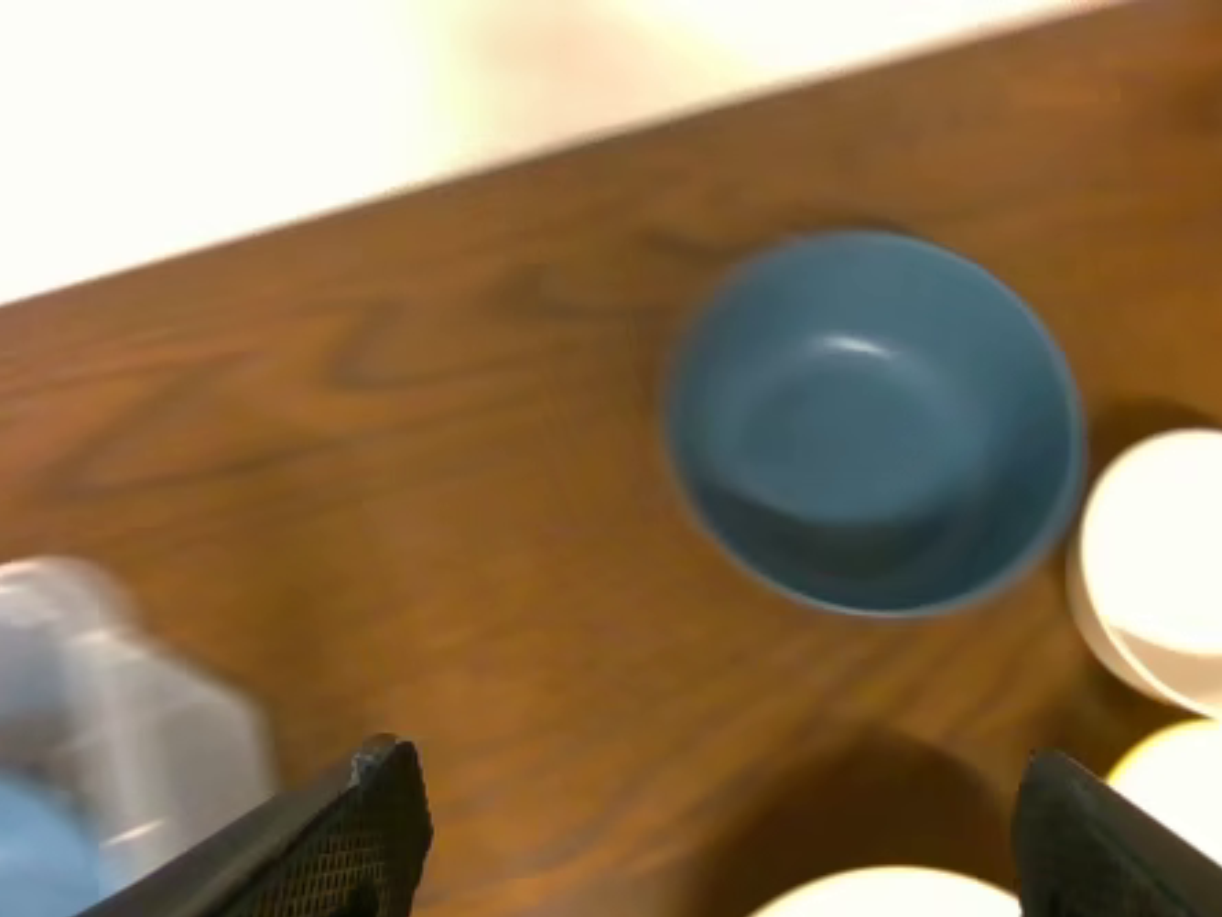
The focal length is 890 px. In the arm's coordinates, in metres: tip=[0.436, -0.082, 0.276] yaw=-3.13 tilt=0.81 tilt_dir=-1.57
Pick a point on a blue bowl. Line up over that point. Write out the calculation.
Blue bowl: pixel (874, 426)
Spot straight below the gripper: (700, 842)
Error right in the picture ≈ 0.081 m
Error up in the picture ≈ 0.185 m
Picture right, in the arm's axes = (cos(yaw), sin(yaw)) = (cos(-3.13), sin(-3.13)) = (-1.000, -0.012)
Picture up, in the arm's axes = (-sin(yaw), cos(yaw)) = (0.012, -1.000)
Move = error right · picture right + error up · picture up = 0.081 · (-1.000, -0.012) + 0.185 · (0.012, -1.000) = (-0.079, -0.186) m
Goal = tip + move = (0.436, -0.082) + (-0.079, -0.186) = (0.357, -0.268) m
Length of the move = √((-0.079)² + (-0.186)²) = 0.202 m
Lined up before moving (within 0.02 m)? 0.202 ≥ 0.02, so no
